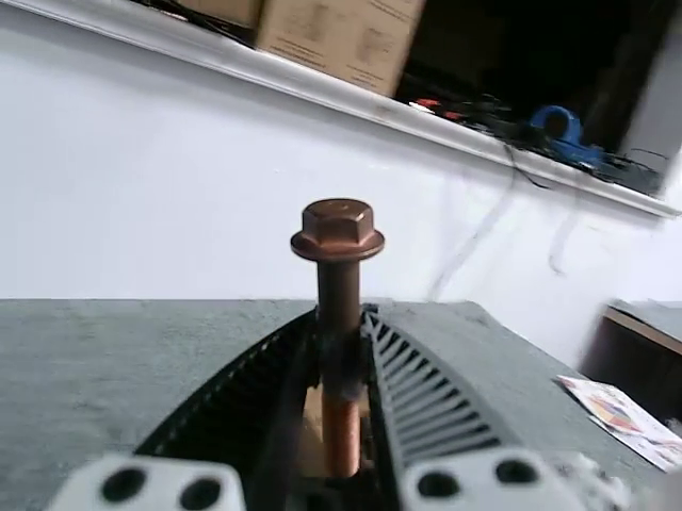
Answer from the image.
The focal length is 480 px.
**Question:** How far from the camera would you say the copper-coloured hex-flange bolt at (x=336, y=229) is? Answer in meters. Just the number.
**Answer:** 0.113

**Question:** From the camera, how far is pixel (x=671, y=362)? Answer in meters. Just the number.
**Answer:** 1.188

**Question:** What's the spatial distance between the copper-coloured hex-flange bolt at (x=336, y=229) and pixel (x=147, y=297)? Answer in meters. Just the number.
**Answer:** 0.426

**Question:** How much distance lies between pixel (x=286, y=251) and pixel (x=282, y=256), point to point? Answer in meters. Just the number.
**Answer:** 0.006

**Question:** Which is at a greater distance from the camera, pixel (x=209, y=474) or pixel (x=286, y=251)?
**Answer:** pixel (x=286, y=251)

